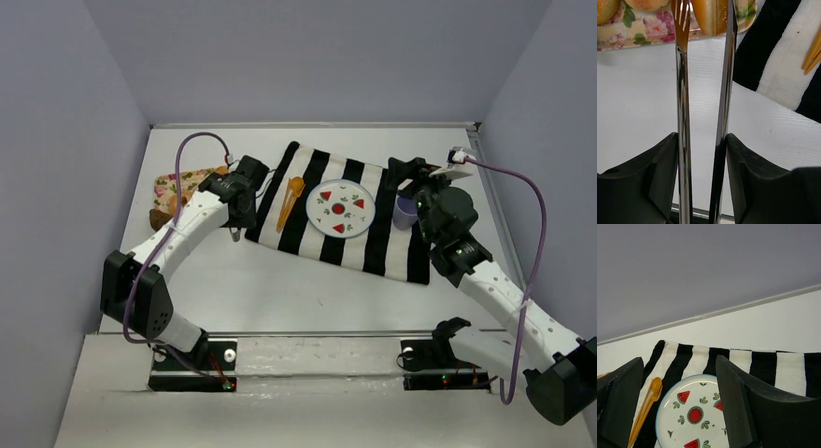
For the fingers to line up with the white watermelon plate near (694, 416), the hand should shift 26 millimetres right.
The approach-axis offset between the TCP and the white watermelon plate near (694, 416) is 53 millimetres.
